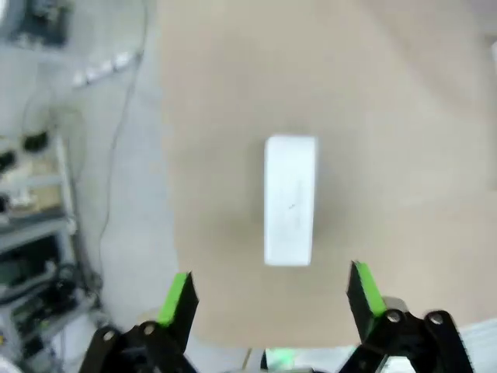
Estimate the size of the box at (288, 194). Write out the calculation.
Real span ~ 13.4 cm
Edges: (286, 265), (291, 135)
Span in pixels = sqrt((291 - 286)**2 + (265 - 135)**2) = 130 px
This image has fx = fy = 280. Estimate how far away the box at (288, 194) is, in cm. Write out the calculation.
Depth = focal length * real span / span in pixels = 280 * 13.4 / 130 = 28.9 cm
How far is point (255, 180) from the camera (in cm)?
35.4
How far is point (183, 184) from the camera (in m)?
0.377
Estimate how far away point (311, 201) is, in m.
0.270
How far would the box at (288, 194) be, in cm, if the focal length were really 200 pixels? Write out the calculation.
Depth = focal length * real span / span in pixels = 200 * 13.4 / 130 = 20.6 cm
